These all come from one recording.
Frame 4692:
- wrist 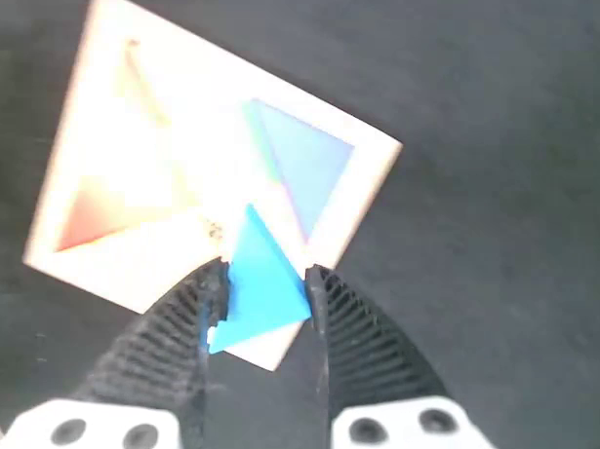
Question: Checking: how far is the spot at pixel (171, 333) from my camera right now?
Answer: 9.8 centimetres

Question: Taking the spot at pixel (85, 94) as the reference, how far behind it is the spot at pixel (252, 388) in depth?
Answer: 4.8 centimetres

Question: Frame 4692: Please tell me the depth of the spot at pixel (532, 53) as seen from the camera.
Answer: 17.3 centimetres

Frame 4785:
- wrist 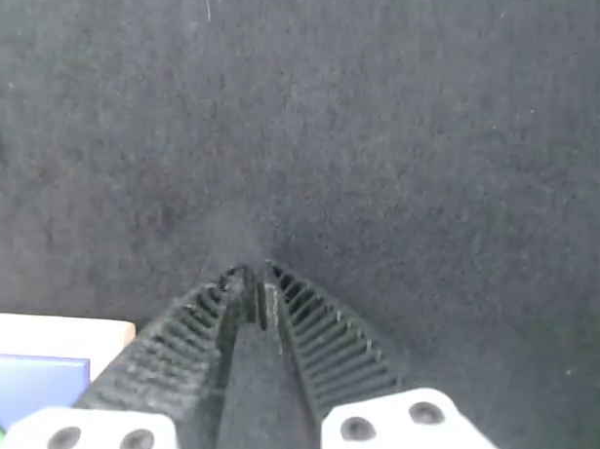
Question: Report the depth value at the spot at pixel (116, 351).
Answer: 13.7 centimetres

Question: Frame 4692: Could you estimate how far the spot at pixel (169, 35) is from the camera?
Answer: 17.0 centimetres

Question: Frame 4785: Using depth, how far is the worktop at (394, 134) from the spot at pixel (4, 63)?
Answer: 12.4 centimetres

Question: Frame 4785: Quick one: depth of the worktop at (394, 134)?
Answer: 13.6 centimetres

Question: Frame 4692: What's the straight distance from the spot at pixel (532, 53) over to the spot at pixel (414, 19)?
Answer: 4.8 centimetres

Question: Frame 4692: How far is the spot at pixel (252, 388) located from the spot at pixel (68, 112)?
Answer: 15.4 centimetres

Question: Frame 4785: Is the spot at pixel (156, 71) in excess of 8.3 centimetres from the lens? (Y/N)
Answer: Y

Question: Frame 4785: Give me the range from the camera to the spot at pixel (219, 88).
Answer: 13.6 centimetres

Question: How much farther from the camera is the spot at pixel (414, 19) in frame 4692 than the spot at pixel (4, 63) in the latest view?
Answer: 3.2 centimetres

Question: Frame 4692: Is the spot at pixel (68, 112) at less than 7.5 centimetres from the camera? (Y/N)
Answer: N

